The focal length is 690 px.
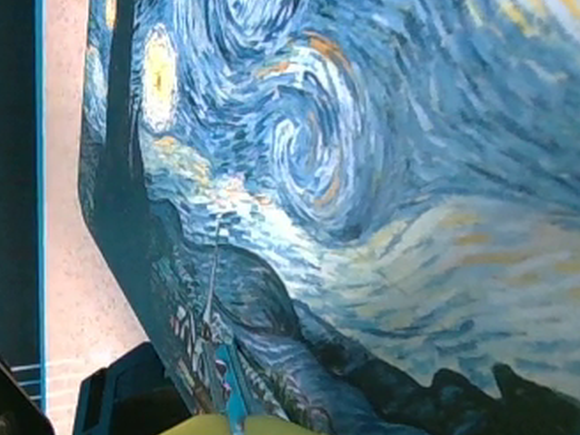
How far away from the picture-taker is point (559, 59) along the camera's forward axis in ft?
0.20

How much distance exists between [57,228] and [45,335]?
12.8cm

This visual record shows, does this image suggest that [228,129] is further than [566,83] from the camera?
Yes

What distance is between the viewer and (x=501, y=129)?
0.225ft

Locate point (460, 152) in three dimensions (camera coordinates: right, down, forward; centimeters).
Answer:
(1.8, -0.7, 7.3)

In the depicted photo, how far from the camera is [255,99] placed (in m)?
0.11

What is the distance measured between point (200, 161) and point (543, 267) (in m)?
0.08

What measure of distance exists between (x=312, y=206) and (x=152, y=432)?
0.417ft

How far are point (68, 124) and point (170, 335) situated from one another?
0.42 metres

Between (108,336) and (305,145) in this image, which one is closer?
(305,145)

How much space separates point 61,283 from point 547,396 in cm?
56.6

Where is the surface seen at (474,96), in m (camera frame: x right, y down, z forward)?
(0.018, -0.012, 0.071)

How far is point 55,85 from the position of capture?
1.865 ft

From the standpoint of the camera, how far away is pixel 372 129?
0.280 feet

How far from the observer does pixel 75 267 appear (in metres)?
0.54

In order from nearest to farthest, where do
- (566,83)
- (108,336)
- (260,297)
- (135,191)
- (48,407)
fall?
(566,83)
(260,297)
(135,191)
(108,336)
(48,407)

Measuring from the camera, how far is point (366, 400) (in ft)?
0.30

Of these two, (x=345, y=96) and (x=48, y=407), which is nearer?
(x=345, y=96)

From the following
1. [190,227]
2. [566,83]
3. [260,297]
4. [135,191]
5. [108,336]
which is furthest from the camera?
[108,336]

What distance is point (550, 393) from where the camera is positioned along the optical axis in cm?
6.5

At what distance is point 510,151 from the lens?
6.8 centimetres

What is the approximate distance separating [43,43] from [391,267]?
590 millimetres

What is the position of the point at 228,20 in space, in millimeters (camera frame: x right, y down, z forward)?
(-10, -33, 115)
